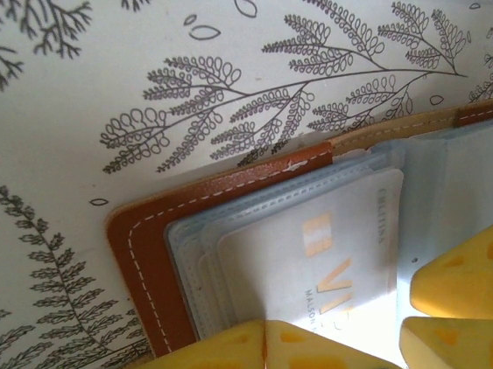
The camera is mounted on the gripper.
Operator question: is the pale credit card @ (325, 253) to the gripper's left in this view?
No
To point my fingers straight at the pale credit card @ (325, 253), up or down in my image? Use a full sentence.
For the fingers to point right at the pale credit card @ (325, 253), the wrist-cam view says move up.
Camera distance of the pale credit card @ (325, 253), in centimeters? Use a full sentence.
From the lens, the pale credit card @ (325, 253) is about 9.2 centimeters away.
